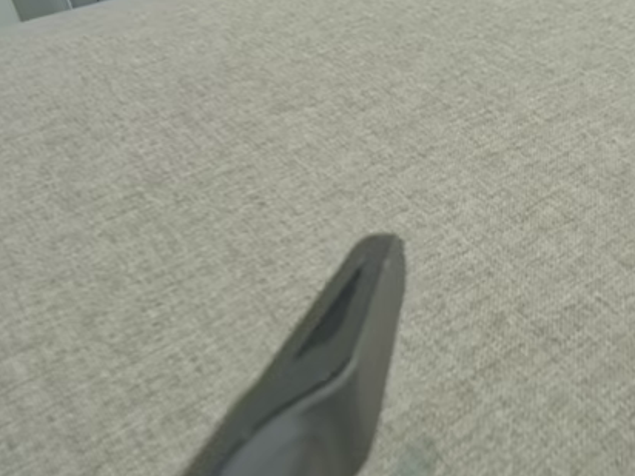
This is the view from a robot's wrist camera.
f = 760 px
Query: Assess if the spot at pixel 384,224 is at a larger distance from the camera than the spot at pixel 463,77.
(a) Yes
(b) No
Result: b
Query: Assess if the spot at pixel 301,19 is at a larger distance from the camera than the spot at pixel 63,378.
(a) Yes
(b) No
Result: a
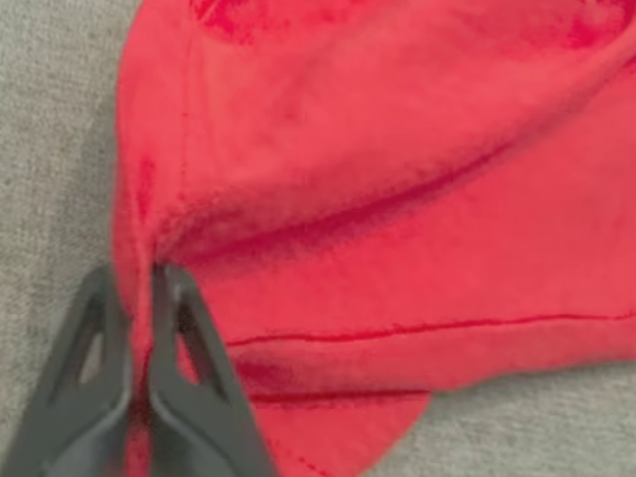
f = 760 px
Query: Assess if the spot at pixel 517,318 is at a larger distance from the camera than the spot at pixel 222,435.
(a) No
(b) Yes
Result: b
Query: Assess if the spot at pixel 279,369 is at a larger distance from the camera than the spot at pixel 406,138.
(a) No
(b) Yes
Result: a
